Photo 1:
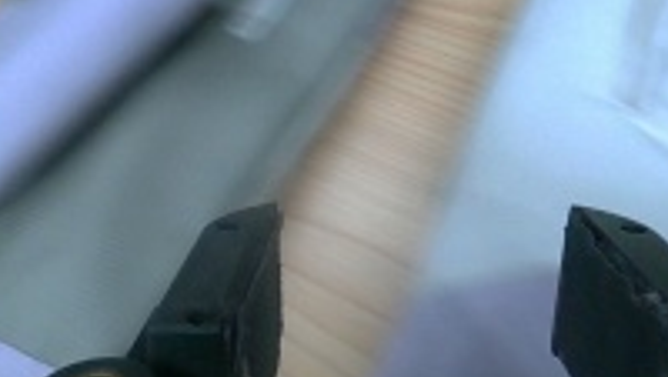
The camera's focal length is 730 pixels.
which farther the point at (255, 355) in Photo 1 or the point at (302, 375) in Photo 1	point at (302, 375) in Photo 1
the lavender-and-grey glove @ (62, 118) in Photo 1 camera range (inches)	6.9
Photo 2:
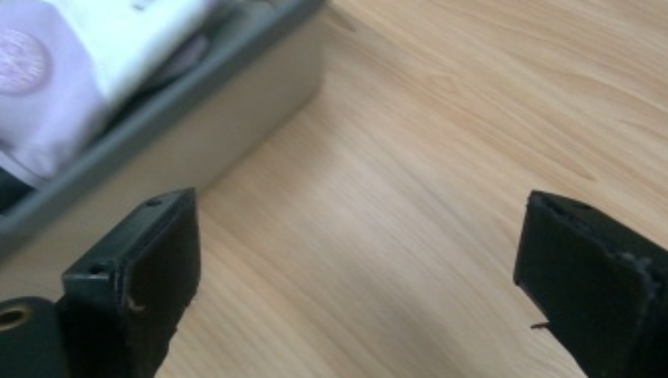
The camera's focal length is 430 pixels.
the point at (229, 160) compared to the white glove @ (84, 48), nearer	white glove @ (84, 48)
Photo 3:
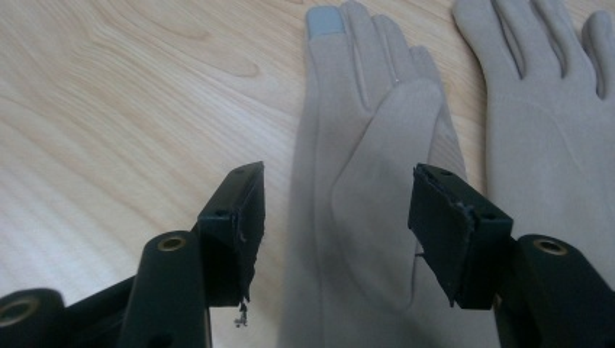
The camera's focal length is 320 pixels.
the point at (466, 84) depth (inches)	7.4
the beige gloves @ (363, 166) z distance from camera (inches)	5.6
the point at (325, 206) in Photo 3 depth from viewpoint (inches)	5.4
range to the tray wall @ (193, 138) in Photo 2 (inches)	7.8
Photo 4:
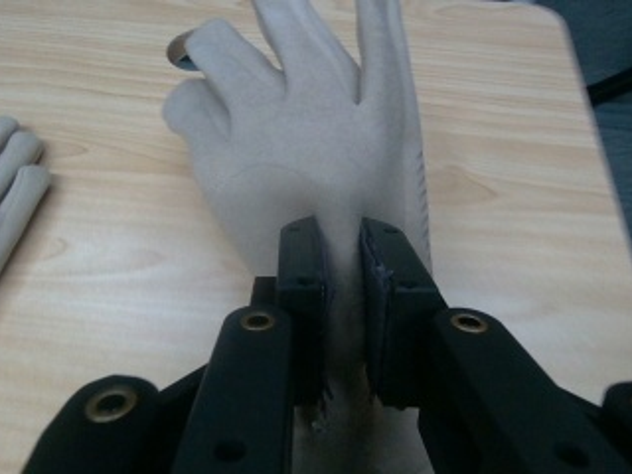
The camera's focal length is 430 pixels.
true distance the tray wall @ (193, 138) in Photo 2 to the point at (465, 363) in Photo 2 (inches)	6.6
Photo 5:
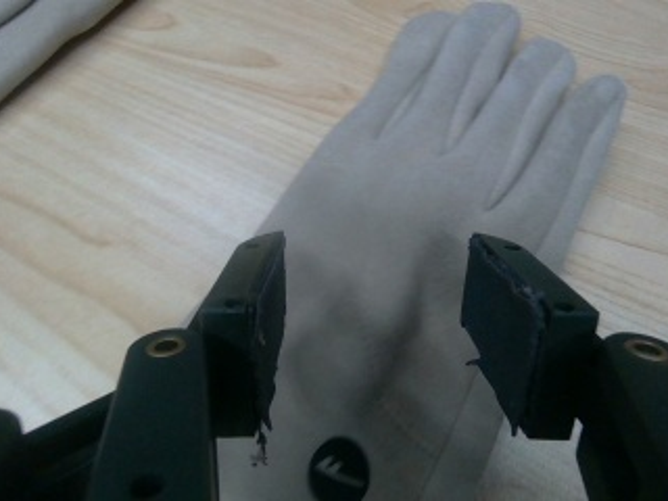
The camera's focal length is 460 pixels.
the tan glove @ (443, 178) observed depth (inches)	5.7
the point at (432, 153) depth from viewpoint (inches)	6.0
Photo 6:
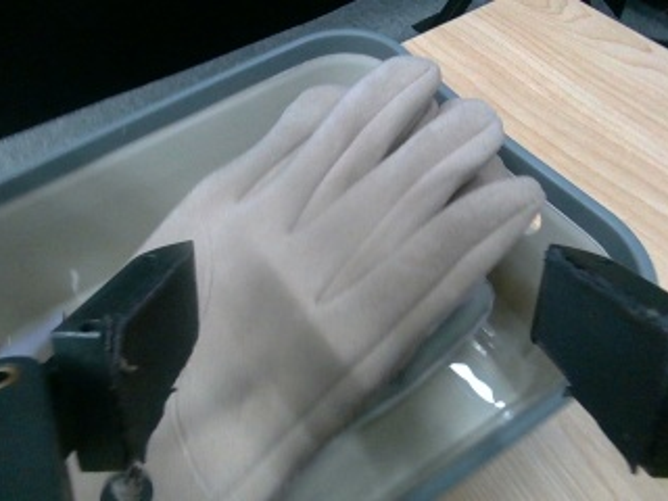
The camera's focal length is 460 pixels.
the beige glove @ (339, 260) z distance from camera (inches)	5.4
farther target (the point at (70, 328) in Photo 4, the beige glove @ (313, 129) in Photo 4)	point at (70, 328) in Photo 4
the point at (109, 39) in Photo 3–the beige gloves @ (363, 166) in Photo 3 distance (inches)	6.6
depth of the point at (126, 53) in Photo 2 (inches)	7.7
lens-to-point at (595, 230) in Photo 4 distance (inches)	8.8
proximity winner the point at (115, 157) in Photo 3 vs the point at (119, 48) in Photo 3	point at (115, 157) in Photo 3
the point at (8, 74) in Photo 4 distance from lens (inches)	11.0
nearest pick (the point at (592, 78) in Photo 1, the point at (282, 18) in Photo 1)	point at (592, 78) in Photo 1
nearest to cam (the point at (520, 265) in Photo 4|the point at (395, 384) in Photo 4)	point at (395, 384) in Photo 4
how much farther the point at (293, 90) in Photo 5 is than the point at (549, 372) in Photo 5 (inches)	4.1
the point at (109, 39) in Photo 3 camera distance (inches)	7.3
